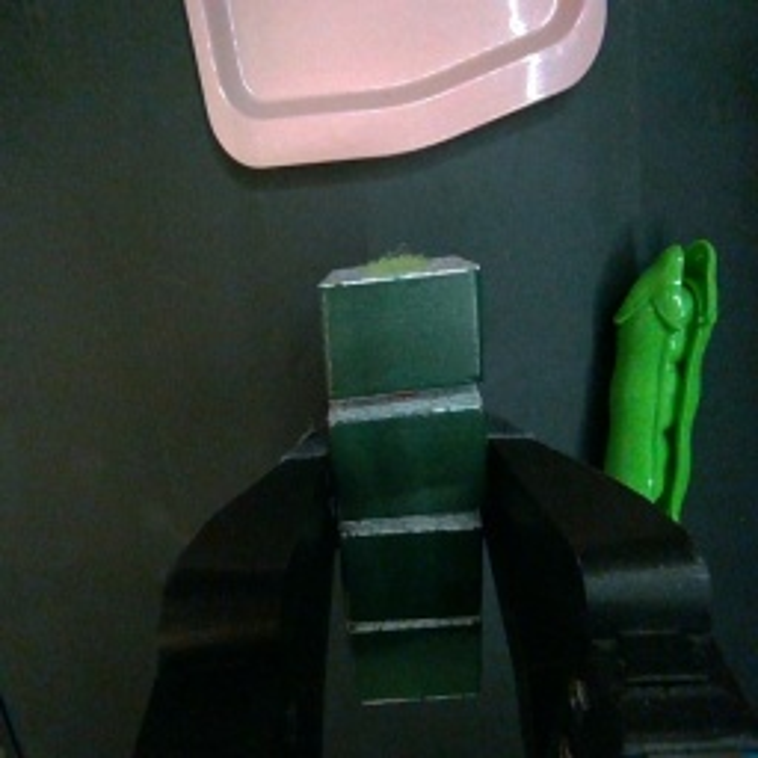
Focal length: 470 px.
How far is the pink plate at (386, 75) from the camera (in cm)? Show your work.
True size: about 13.9 cm
Opposite edges: (202, 84), (572, 84)
Apparent size = 572 - 202 = 370 px
Distance = focal length * true size / apparent size = 470 * 13.9 / 370 = 17.7 cm
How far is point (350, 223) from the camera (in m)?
0.19
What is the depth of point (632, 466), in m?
0.18
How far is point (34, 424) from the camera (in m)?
0.20
